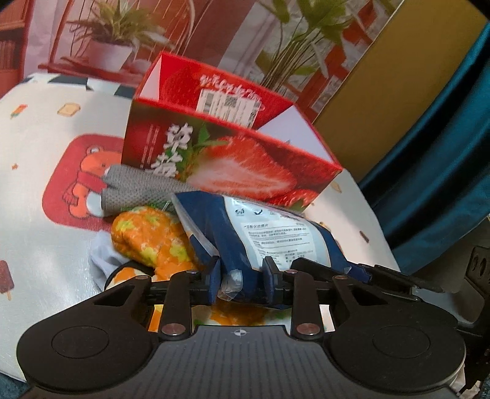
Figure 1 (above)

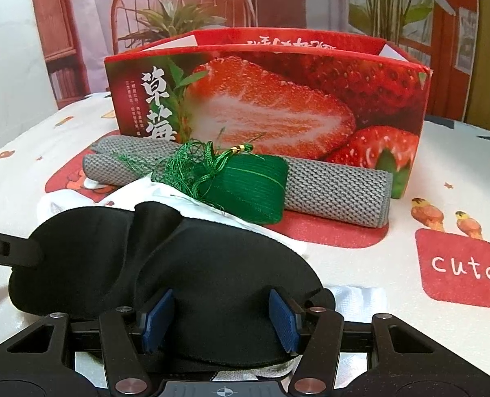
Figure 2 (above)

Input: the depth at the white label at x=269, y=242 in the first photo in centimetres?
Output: 18.2
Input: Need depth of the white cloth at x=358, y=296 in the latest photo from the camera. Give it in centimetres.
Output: 16.5
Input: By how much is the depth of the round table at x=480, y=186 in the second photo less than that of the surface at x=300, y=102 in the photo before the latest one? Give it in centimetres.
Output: 41.8
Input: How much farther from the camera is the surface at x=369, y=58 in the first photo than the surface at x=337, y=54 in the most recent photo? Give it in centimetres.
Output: 35.0
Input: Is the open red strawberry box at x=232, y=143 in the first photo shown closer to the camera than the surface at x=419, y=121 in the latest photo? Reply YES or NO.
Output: NO
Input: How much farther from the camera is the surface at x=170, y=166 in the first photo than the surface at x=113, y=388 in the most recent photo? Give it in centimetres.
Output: 22.4
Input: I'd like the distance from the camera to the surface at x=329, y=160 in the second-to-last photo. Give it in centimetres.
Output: 35.4
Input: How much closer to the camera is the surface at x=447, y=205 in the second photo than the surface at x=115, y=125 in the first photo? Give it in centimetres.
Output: 8.8
